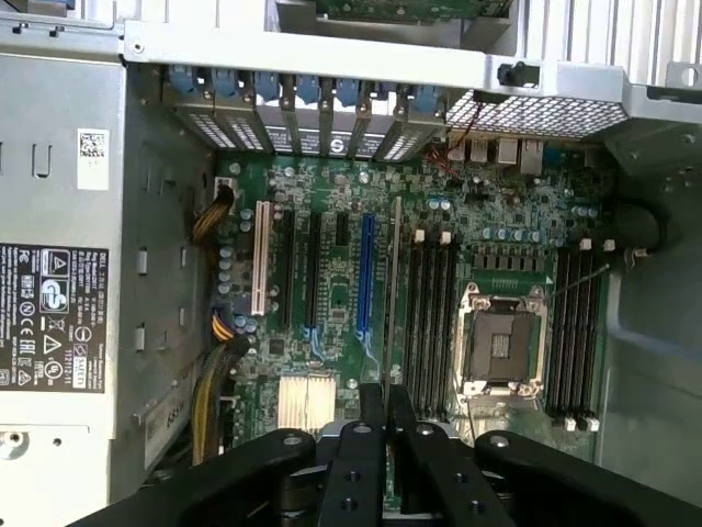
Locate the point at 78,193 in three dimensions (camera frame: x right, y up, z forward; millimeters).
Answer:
(-118, 32, 186)

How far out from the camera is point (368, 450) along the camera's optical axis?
98 mm

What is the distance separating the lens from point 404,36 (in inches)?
13.67

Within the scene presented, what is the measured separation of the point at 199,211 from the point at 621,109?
0.262 metres

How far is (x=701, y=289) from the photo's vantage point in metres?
0.285

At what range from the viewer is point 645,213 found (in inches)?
12.78

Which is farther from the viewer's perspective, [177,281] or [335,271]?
[335,271]

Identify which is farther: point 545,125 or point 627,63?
point 627,63

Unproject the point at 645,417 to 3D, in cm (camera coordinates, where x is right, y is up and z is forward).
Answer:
(22.3, -11.3, 32.2)

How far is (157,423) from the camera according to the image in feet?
0.816

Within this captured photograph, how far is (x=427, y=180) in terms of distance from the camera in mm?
344

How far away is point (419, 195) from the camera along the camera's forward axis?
1.130ft

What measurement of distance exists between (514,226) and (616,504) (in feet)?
0.974

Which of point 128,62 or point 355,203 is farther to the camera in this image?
point 355,203

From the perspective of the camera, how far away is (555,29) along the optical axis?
1.210ft

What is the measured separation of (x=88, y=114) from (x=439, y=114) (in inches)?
6.67

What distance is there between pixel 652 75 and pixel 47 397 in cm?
49.8

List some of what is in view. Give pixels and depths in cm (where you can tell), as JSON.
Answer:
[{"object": "ram", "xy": [393, 287]}, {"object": "silver processor socket", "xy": [504, 345], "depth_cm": 35.6}]
